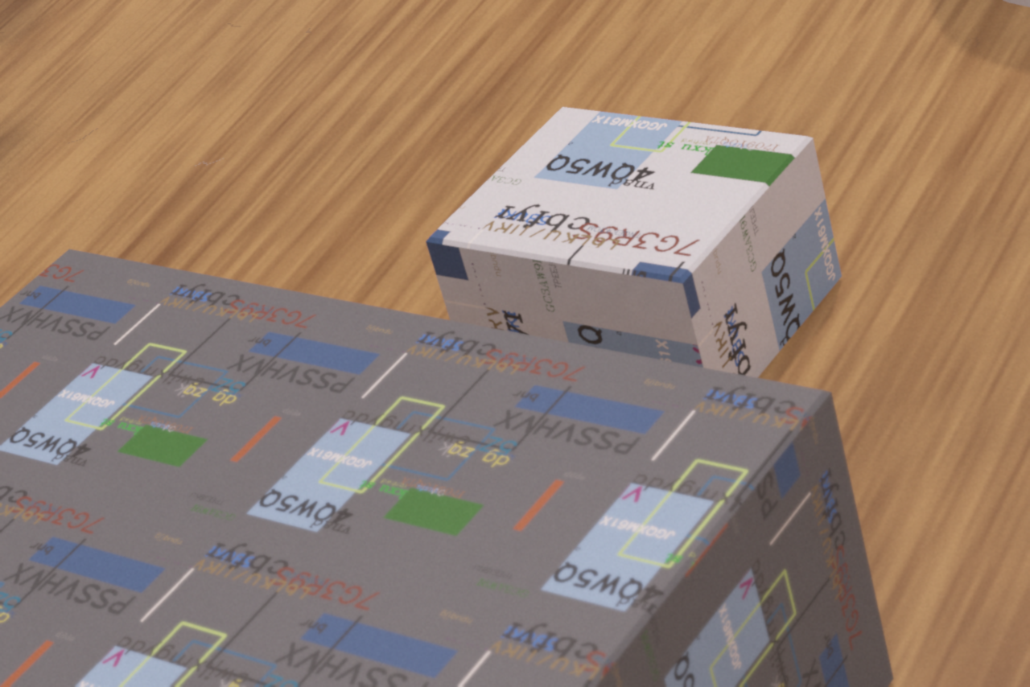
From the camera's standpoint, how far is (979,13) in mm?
611

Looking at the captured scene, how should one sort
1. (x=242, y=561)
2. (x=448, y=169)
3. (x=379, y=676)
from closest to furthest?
1. (x=379, y=676)
2. (x=242, y=561)
3. (x=448, y=169)

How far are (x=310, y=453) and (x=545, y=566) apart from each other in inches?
2.23

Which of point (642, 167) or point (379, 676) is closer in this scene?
point (379, 676)

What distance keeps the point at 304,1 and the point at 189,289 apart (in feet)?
0.834

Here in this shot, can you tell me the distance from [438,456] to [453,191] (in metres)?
0.202

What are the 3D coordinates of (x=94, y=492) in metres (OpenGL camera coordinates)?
(-0.070, -0.025, -0.423)

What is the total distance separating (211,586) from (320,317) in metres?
0.071

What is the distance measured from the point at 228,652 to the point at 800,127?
253 mm

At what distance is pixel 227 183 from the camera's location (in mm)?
633

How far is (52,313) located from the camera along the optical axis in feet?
1.558

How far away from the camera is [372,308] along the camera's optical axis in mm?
449

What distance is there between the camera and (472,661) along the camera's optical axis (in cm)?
36.5

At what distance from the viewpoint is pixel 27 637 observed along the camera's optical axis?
39.5 centimetres

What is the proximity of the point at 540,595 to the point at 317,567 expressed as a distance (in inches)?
1.53

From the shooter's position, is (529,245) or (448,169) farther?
(448,169)

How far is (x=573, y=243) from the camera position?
0.502m

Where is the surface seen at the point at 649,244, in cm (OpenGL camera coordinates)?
(2.6, 1.9, -49.5)

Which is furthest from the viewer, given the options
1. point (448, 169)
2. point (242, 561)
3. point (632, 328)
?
point (448, 169)

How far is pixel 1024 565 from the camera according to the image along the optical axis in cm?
44.7

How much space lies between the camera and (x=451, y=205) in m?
0.598

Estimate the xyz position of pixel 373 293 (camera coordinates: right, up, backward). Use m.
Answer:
(-0.032, 0.011, -0.574)
